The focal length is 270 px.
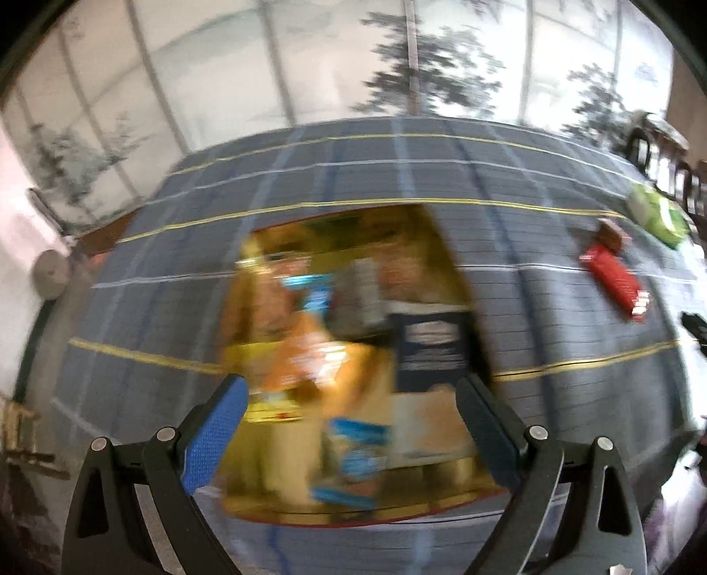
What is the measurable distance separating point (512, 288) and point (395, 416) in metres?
0.167

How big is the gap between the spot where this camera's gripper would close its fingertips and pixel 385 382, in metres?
0.079

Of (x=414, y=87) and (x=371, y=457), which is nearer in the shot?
(x=371, y=457)

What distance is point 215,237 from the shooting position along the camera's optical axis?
32.7 centimetres

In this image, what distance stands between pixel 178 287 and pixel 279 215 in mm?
159

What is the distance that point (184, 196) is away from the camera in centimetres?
41.9

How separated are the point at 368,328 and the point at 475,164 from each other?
34.2 cm

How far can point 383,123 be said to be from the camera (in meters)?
0.483

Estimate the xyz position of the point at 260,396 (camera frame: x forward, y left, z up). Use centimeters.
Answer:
(18.3, 6.8, -7.0)

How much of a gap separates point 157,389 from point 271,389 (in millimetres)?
150

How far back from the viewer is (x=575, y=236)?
0.850 ft

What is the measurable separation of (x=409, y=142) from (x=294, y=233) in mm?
316

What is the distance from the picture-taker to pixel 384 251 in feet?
0.807

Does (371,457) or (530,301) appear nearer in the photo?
(371,457)

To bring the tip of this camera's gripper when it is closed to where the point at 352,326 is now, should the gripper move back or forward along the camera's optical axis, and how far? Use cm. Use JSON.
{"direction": "forward", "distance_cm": 6.4}

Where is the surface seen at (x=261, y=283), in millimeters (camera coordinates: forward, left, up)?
(241, 83, 16)

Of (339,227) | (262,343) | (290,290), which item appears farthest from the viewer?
(339,227)

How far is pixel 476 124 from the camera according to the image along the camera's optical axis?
0.468m

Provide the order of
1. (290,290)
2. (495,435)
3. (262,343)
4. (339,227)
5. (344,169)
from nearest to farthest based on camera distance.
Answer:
1. (495,435)
2. (262,343)
3. (290,290)
4. (339,227)
5. (344,169)

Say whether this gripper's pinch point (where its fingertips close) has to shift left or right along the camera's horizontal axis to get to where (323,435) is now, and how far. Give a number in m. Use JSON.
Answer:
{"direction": "left", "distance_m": 0.021}

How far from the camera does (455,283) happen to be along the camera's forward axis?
0.207 meters

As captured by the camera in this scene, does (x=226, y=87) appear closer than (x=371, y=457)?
No

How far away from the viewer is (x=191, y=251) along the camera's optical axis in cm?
32.0

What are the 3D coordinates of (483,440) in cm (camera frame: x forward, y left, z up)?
(7.9, -4.6, -4.9)

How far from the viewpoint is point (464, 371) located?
0.568ft

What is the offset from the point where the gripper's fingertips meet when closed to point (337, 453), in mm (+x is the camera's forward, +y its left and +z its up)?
(27, 9, -64)

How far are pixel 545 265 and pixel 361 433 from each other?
0.824 feet
